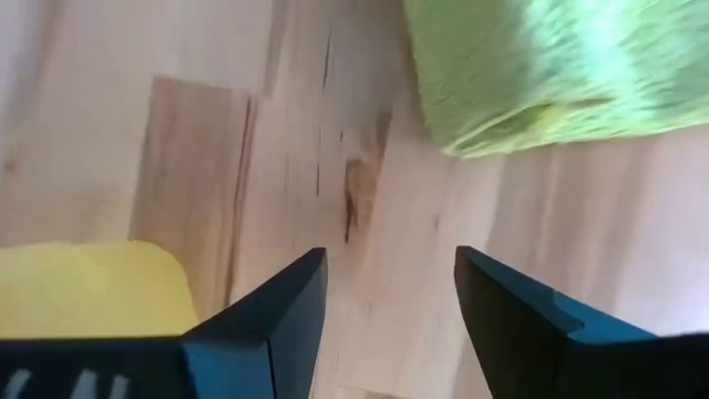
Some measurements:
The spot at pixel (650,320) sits 13.2 centimeters from the camera.
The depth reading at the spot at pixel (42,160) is 12.8 centimeters.
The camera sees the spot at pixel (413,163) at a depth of 12.9 centimeters.
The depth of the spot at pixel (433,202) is 13.0 centimeters.
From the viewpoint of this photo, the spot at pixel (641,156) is 12.9 centimeters away.
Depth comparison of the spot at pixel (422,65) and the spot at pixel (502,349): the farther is the spot at pixel (422,65).
